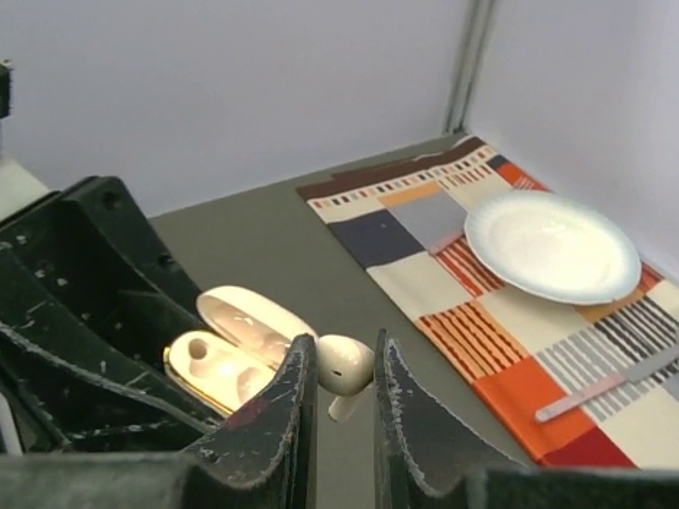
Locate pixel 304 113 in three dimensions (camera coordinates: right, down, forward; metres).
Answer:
(-0.047, -0.195, 0.796)

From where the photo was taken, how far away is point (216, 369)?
206 millimetres

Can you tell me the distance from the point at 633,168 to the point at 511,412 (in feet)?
1.319

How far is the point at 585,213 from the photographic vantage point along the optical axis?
71.7cm

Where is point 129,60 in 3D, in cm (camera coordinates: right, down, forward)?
(-22.7, -21.0, 62.8)

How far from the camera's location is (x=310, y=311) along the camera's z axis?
60.3 centimetres

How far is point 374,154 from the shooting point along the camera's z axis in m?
0.918

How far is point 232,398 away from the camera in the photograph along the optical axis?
0.197m

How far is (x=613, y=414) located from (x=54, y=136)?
2.131 feet

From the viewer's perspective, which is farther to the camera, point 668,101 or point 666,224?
point 666,224

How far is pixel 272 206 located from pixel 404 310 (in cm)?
23.3

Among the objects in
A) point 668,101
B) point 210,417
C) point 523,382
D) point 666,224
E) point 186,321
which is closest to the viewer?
point 210,417

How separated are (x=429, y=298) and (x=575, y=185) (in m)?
0.338

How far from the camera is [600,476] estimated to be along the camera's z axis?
0.033m

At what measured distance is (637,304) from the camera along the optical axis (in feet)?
2.112

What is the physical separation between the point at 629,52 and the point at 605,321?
33.7cm

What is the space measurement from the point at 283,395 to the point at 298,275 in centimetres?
54.3

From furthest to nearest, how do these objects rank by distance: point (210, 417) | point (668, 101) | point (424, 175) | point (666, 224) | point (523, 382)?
point (424, 175) → point (666, 224) → point (668, 101) → point (523, 382) → point (210, 417)

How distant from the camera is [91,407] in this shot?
0.718ft

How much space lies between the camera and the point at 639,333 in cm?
61.1

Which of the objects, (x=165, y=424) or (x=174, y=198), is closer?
(x=165, y=424)

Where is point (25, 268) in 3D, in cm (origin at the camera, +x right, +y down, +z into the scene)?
(-10.8, 0.5, 19.8)

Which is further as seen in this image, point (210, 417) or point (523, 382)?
point (523, 382)
